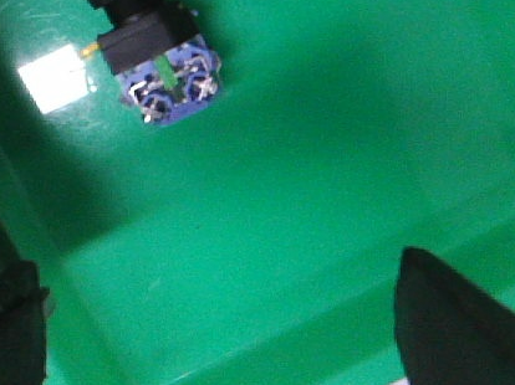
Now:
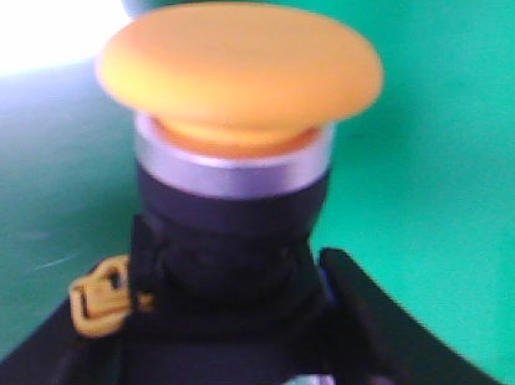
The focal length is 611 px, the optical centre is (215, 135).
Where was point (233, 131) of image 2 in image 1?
moved
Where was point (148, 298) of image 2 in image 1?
on the gripper
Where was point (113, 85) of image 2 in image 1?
moved
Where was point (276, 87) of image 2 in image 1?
moved
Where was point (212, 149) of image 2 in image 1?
moved
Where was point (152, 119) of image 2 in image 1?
moved
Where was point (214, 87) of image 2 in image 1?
moved
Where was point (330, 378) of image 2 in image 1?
on the gripper
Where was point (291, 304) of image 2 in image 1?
on the gripper
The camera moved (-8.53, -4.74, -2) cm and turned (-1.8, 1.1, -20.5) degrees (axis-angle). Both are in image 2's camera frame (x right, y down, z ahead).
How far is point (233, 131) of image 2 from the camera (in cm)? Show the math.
Match in image 1: it moved, so can't triangulate
Depth ~ 8.3 cm
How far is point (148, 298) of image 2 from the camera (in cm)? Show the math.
Match in image 1: it moves with the camera, so can't triangulate
Depth ~ 9.5 cm
